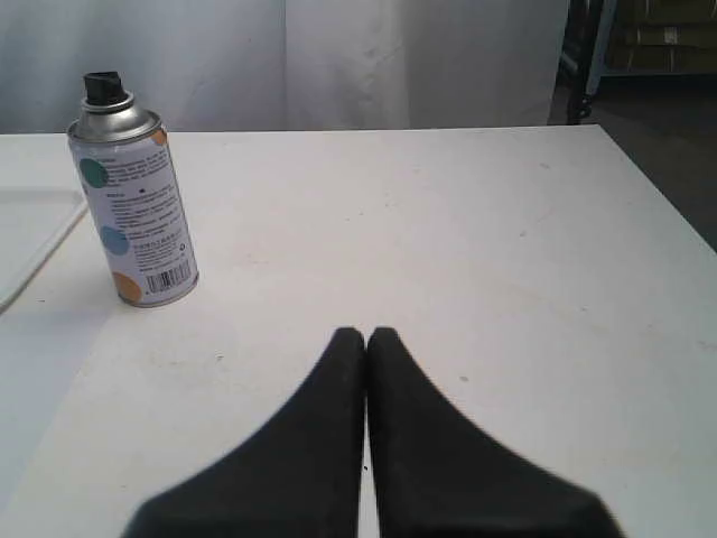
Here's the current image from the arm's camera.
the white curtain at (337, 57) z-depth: 31.3 inches
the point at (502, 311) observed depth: 15.9 inches
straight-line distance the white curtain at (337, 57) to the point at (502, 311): 20.6 inches
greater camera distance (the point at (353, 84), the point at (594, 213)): the point at (353, 84)
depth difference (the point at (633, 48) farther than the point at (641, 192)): 91.8 inches
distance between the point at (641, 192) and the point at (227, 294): 16.1 inches
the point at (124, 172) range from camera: 13.9 inches
